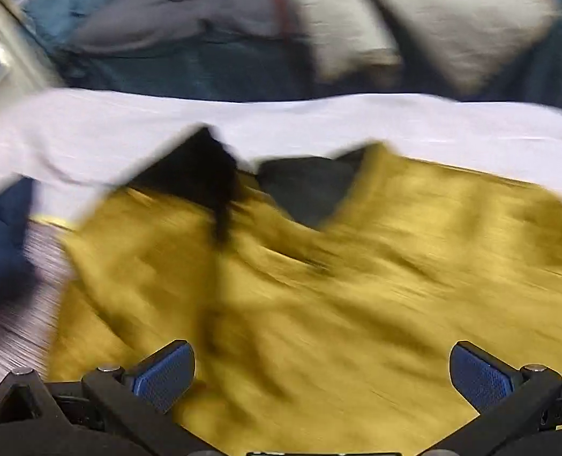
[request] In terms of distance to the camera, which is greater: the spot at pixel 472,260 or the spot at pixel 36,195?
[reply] the spot at pixel 36,195
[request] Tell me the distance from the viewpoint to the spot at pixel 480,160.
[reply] ~35.0 cm
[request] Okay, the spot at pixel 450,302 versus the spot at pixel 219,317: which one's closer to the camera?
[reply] the spot at pixel 450,302
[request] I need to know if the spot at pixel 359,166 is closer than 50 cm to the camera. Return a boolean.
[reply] true
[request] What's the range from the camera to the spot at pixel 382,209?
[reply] ~31.9 cm
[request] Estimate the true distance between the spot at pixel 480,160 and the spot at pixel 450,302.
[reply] ~18.5 cm
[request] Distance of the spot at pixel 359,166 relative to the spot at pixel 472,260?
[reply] ~13.4 cm
